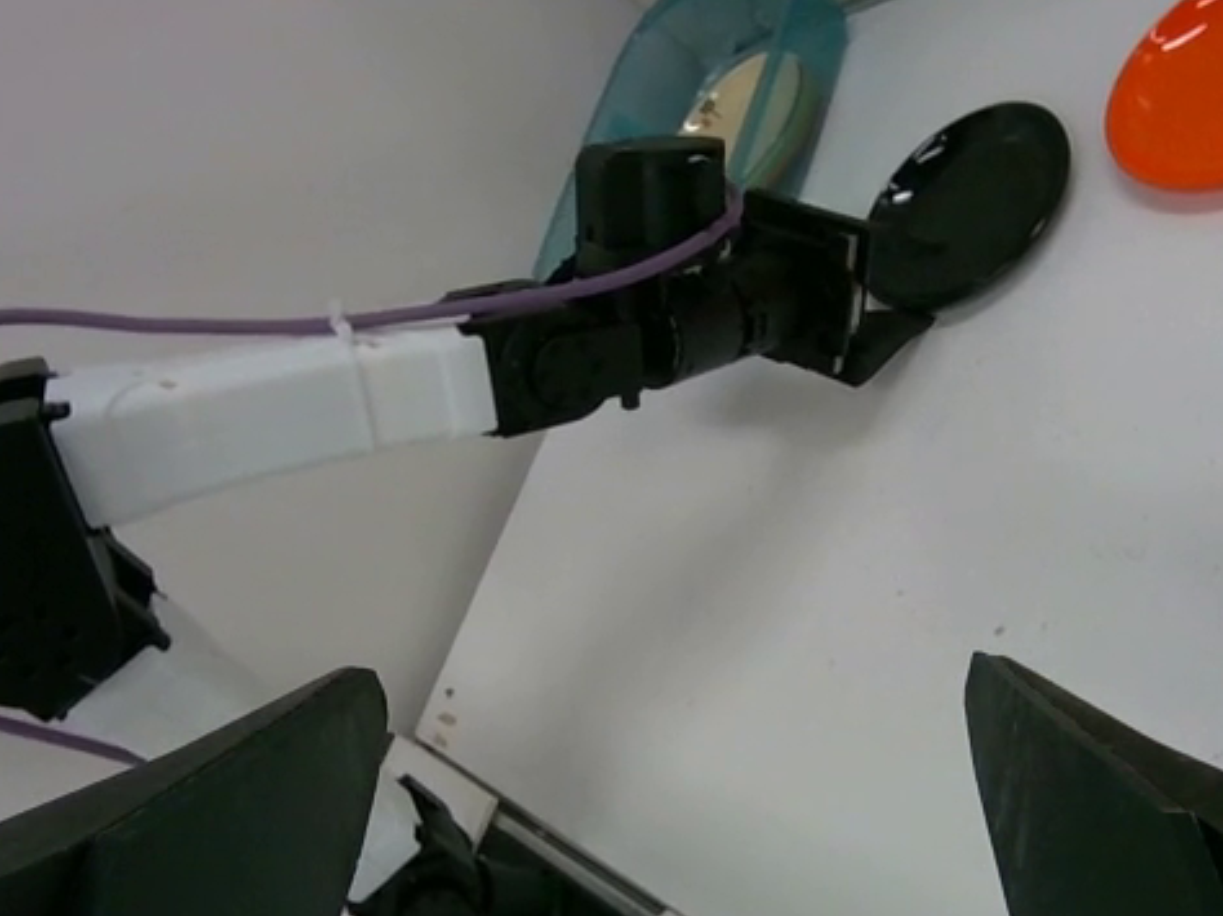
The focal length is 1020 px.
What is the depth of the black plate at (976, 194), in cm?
59.6
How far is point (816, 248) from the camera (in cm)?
55.4
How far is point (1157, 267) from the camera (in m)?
0.529
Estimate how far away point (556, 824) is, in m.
0.706
